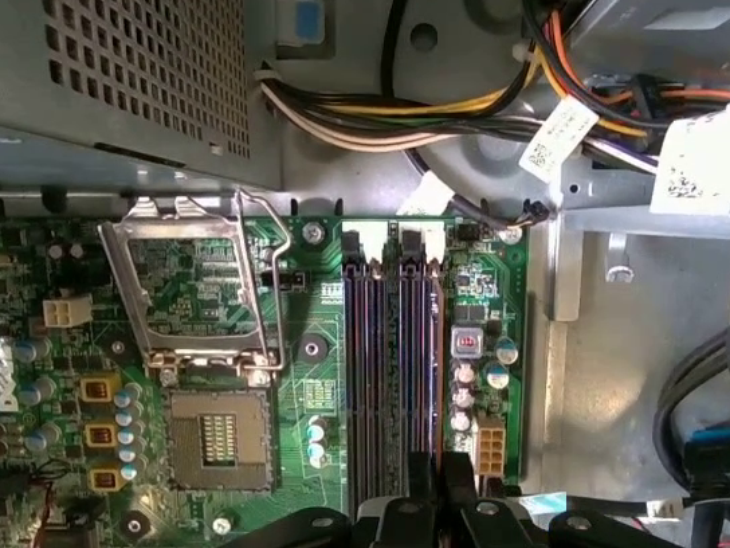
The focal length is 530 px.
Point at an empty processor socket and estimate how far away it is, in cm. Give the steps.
Pixel: (220, 445)
Opposite edges: (172, 442), (269, 441)
Apparent size = sqrt((269 - 172)^2 + (442 - 441)^2) = 97 px
True size ≈ 3.8 cm
Distance = focal length * true size / apparent size = 530 * 3.8 / 97 = 20.8 cm
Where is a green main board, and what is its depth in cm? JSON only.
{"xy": [46, 426], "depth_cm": 20.8}
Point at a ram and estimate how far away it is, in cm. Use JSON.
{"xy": [438, 384], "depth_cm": 19.5}
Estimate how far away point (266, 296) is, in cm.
19.8
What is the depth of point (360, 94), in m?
0.18
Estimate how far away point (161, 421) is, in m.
0.21
